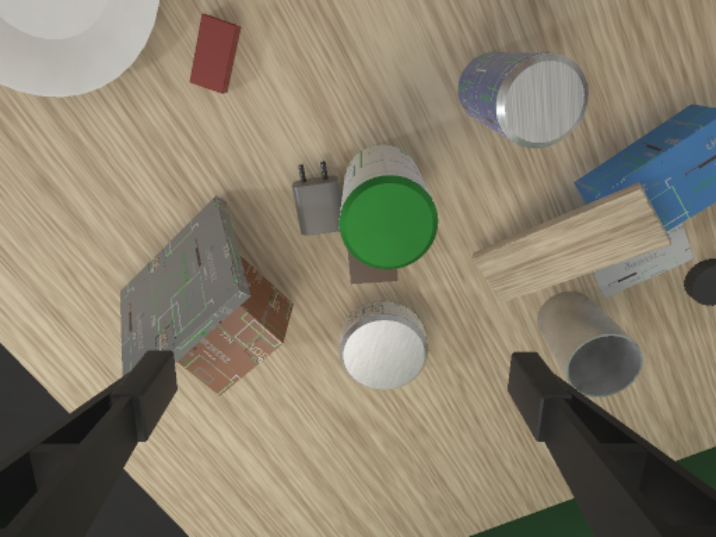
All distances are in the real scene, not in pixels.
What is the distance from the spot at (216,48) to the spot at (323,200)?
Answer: 14.3 cm
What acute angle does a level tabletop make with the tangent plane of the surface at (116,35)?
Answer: 22 degrees
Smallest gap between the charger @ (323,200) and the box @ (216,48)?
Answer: 8.1 cm
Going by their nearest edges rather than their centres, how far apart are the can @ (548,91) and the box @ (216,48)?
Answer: 17.7 cm
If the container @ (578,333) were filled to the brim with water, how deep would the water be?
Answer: 8.2 cm
